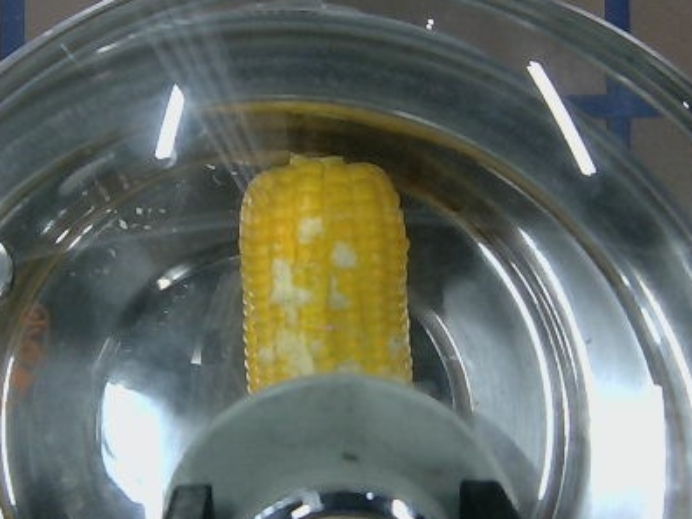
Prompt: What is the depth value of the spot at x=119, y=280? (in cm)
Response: 25.4 centimetres.

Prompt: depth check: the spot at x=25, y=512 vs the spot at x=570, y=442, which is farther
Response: The spot at x=570, y=442.

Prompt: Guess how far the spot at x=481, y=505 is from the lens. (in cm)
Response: 14.8 centimetres.

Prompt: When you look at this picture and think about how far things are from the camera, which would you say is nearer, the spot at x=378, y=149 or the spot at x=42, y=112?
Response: The spot at x=42, y=112.

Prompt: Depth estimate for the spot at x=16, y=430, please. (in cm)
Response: 23.1 centimetres.

